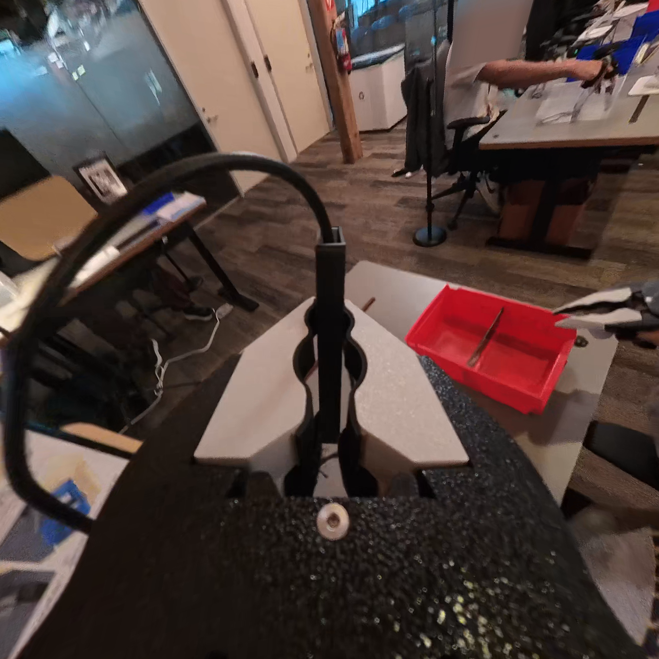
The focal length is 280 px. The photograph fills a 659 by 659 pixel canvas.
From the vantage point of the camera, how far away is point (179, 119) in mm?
3223

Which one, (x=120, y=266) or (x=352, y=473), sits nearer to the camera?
(x=352, y=473)

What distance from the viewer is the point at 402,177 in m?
2.972

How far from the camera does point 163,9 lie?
9.164 feet

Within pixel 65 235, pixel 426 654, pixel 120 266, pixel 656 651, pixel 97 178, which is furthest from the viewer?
pixel 97 178

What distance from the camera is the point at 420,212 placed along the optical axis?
244.8 centimetres

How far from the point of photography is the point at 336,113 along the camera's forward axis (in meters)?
3.266

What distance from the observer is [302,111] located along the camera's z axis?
4272mm

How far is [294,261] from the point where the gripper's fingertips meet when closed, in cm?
247.4

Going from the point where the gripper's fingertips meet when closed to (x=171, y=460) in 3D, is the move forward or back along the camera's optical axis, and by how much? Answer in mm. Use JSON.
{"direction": "back", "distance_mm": 89}

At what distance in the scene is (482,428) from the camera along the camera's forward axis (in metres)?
0.071

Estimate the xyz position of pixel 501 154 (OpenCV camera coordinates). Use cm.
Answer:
(106.8, -108.8, 171.9)

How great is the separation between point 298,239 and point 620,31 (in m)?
2.752

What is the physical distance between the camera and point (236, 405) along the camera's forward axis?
0.251 feet

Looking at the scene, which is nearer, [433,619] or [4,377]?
[433,619]

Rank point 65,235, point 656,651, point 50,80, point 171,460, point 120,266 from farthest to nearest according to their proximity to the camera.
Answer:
point 50,80
point 120,266
point 65,235
point 656,651
point 171,460

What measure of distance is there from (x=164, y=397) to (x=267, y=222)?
2187 mm

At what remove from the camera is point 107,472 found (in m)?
0.451

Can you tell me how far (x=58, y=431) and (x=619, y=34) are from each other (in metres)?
3.545

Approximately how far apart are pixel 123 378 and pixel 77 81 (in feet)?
9.466

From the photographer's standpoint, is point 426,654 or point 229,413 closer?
point 426,654

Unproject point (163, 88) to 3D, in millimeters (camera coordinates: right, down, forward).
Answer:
(-1819, -2634, 3025)

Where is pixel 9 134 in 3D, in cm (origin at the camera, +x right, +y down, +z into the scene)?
(-109.0, -66.4, 94.2)

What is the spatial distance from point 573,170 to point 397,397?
2110 millimetres

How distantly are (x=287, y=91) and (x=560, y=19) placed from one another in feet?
10.294

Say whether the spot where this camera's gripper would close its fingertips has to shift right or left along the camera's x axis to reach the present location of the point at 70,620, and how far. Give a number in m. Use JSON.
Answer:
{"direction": "left", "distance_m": 0.039}

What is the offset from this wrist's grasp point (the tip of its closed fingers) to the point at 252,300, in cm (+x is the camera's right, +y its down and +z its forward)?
(-63.5, -22.2, 213.6)
